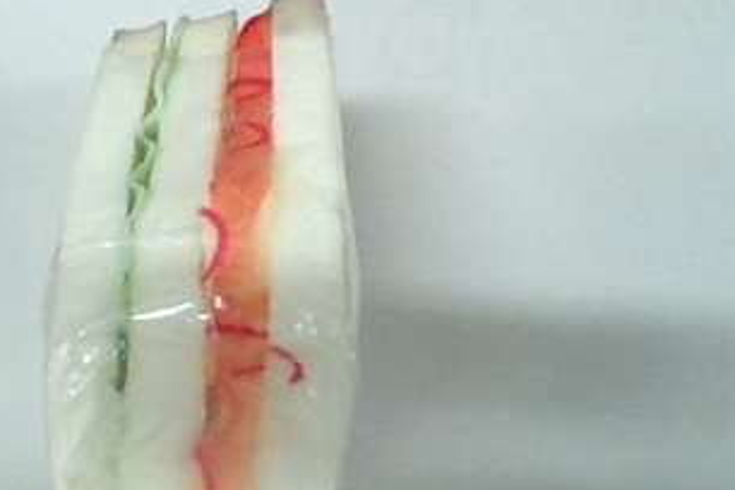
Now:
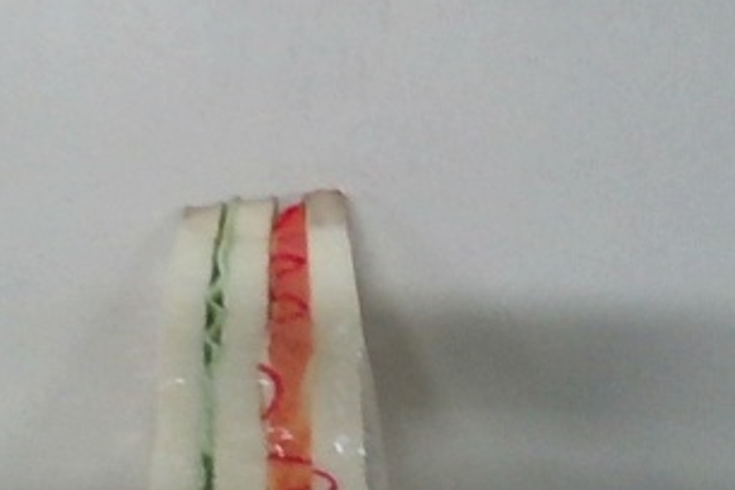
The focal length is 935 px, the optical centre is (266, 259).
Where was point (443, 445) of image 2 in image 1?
[518, 427]
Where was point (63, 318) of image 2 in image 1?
hidden
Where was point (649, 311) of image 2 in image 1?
[721, 301]
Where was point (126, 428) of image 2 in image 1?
hidden
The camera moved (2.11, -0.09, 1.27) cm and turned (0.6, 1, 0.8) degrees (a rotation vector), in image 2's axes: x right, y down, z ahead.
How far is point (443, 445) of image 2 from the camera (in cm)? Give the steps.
Match in image 1: (518, 427)
Lens distortion: small
Corrected for the turn = (518, 427) rotated by (-0.6, -1, -0.8) degrees = (503, 433)
Parallax in x = 503 - 443 = 60 px
Pixels from centre = 503 - 266 = 237 px
Depth = (focal length * move right - pixels from centre * move ahead) / parallax = (935 * 2.11 - 237 * 1.27) / 60 = (1972.85 - 300.99) / 60 = 1671.86 / 60 = 27.9 cm
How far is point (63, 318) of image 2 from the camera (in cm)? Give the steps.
Match in image 1: hidden, so can't triangulate
Estimated depth ≈ 27.4 cm
